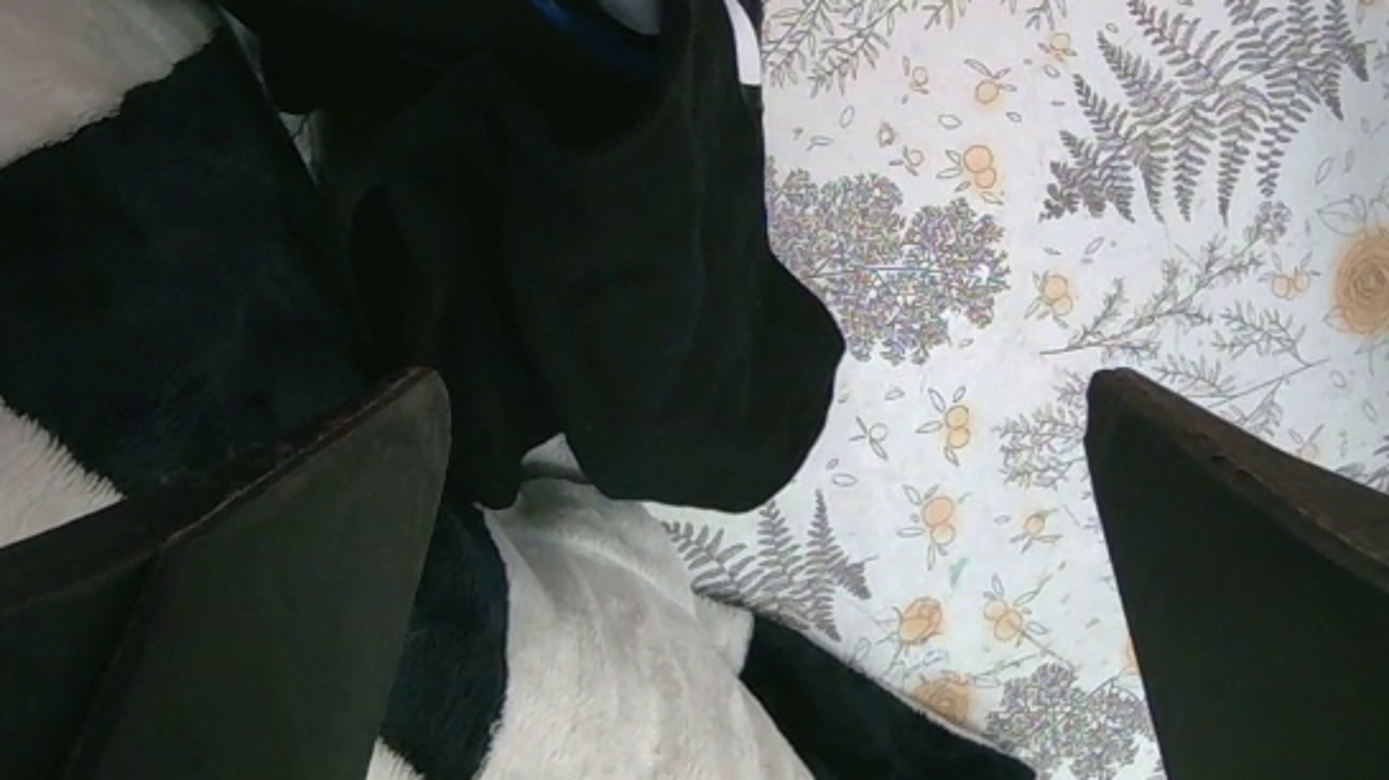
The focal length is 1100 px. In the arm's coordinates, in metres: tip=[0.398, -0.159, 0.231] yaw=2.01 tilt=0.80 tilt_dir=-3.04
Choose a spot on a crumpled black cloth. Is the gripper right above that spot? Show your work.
Crumpled black cloth: pixel (597, 258)
Where the gripper would land: (629, 265)
Error right in the image ≈ -0.007 m
Error up in the image ≈ 0.002 m
Image right, in the arm's axes = (cos(yaw), sin(yaw)) = (cos(2.01), sin(2.01)) = (-0.425, 0.905)
Image up, in the arm's axes = (-sin(yaw), cos(yaw)) = (-0.905, -0.425)
Move = error right × image right + error up × image up = -0.007 × (-0.425, 0.905) + 0.002 × (-0.905, -0.425) = (0.001, -0.007) m
Target = tip + move = (0.398, -0.159) + (0.001, -0.007) = (0.399, -0.166) m
Distance to move = √(0.001² + (-0.007)²) = 0.007 m
Lined up (within 0.02 m)? 0.007 < 0.02, so yes
